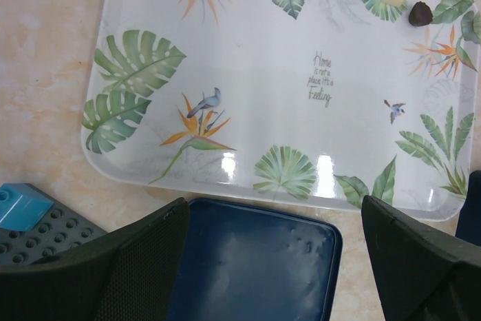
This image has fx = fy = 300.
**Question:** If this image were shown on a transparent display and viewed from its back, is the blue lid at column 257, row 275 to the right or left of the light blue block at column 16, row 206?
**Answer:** left

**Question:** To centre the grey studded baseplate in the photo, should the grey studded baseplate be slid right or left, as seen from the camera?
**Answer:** right

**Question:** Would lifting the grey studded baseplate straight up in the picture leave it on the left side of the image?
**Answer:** yes

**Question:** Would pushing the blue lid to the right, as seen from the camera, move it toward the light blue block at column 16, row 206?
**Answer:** no

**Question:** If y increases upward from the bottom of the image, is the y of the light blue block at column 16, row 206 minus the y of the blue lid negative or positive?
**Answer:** positive

